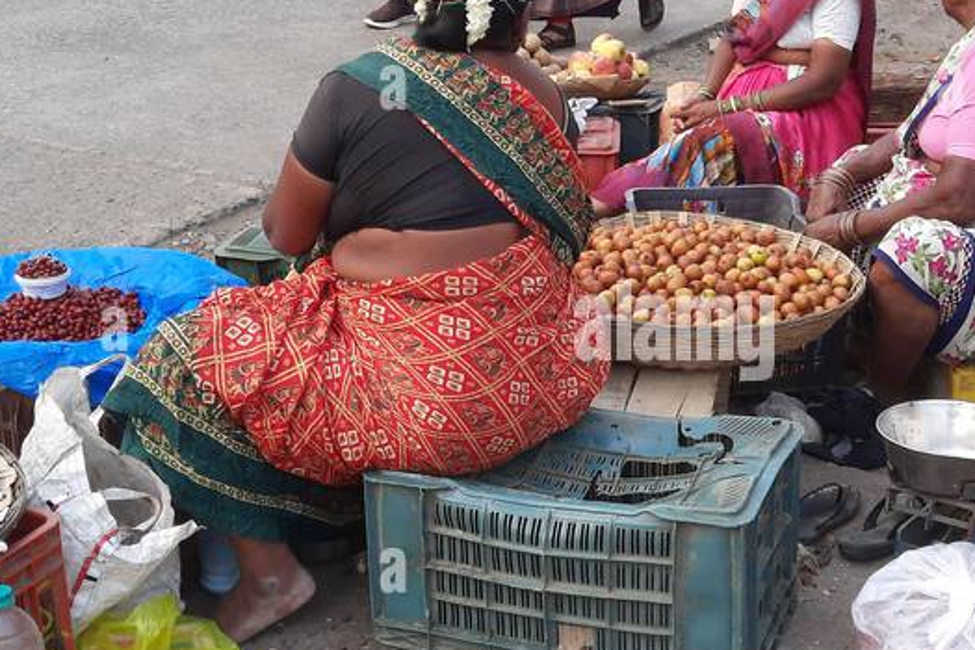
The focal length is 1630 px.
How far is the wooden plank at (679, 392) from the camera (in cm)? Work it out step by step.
Opposite edges: (610, 384), (733, 385)
Real span ≈ 26.1 cm
Span in the image = √((733 − 610)² + (385 − 384)²) = 123 px
Distance from the camera = focal length × real span / span in the image = 1630 × 26.1 / 123 = 345.9 cm
